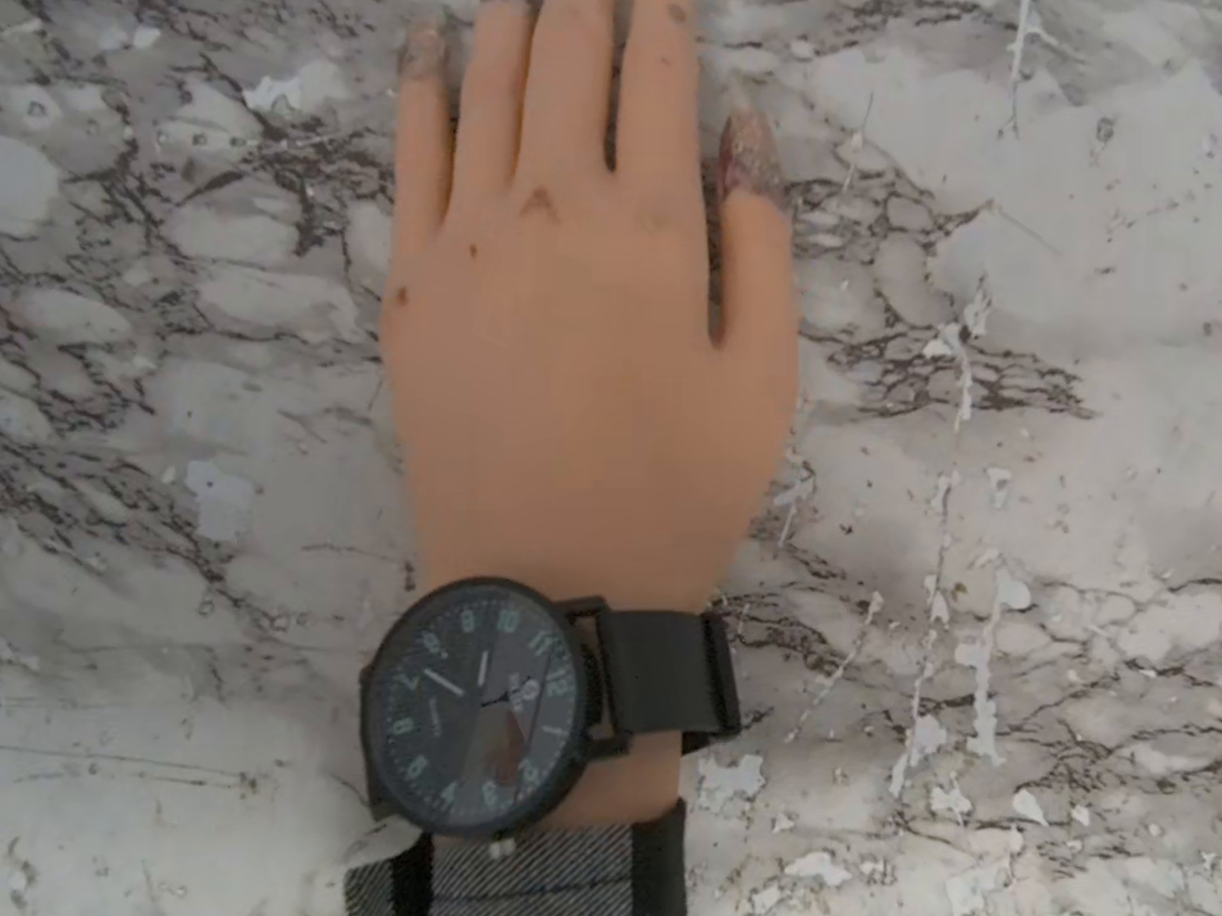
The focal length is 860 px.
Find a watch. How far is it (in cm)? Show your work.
Position in the image: (497, 701)
Edges: (361, 725), (732, 671)
Span in pixels = √((732 - 361)² + (725 - 671)²) = 375 px
Physical span ≈ 6.6 cm
Distance from the camera = focal length × physical span / span in pixels = 860 × 6.6 / 375 = 15.1 cm
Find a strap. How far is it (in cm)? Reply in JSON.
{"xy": [668, 652], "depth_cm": 15.4}
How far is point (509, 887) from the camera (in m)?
0.142
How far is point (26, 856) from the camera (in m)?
0.174
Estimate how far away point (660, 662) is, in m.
0.152
